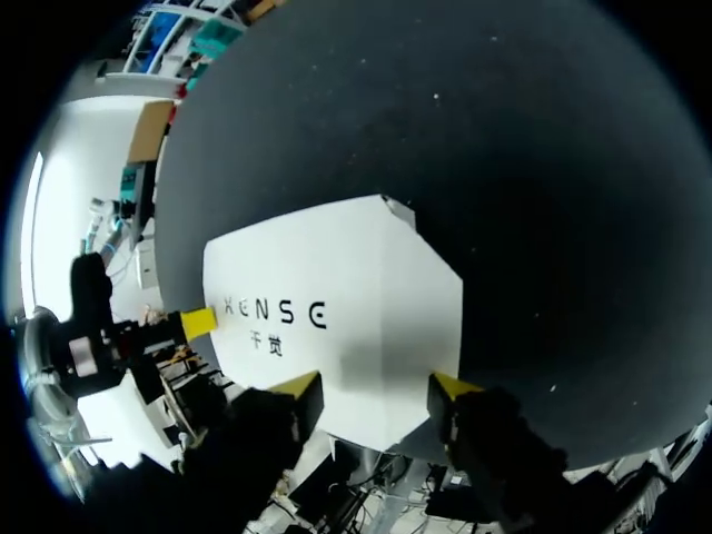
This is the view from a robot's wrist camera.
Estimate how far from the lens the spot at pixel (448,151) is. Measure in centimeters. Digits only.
12

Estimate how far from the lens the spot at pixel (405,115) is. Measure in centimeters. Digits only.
13

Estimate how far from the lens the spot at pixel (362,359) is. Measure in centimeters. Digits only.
12

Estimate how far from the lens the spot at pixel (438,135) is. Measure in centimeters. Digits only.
12

